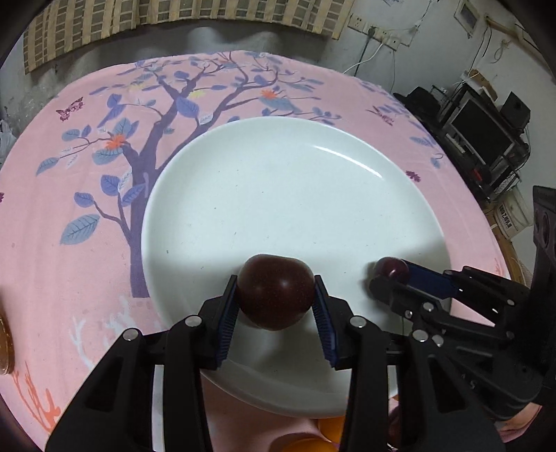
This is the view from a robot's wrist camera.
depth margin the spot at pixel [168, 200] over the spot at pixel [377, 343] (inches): 3
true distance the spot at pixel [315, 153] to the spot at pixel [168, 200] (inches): 6
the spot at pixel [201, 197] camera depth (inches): 6
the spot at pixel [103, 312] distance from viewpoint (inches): 4
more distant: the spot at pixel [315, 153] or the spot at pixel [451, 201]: spot at pixel [451, 201]
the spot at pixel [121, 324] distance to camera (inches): 4
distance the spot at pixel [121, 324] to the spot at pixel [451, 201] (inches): 17
